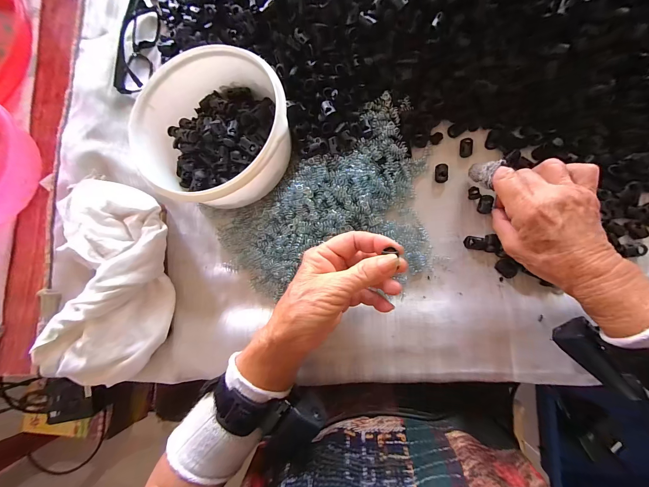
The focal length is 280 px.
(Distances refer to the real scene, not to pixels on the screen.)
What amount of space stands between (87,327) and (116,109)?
0.916 ft

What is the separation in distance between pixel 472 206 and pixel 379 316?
0.17 metres

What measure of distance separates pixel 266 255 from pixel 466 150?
0.26 meters

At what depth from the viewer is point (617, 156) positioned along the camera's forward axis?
28.5cm

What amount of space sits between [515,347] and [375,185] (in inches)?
8.80

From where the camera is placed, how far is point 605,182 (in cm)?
28.8

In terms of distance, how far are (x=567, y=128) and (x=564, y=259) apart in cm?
16.1

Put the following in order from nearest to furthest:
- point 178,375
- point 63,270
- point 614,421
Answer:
point 178,375 → point 63,270 → point 614,421

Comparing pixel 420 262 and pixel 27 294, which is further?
pixel 27 294

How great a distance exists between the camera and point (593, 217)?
23.5 centimetres

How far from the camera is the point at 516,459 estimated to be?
0.26 meters

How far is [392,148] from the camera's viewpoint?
1.016ft

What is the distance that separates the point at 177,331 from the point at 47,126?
0.37 metres

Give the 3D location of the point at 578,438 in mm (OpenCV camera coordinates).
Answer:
(428, 327, 467)

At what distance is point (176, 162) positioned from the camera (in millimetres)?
330

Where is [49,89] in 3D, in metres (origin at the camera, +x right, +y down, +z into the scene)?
(-0.409, -0.230, 0.413)

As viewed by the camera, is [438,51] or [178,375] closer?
[438,51]

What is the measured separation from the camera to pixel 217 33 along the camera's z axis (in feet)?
1.07

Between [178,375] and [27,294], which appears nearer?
[178,375]

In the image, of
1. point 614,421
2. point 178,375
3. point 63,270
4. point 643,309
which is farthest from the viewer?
point 614,421

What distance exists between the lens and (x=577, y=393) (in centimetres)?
47.8

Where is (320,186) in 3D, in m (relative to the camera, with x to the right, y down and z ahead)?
(-0.005, -0.062, 0.302)

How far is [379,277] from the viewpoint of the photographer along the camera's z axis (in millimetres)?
223
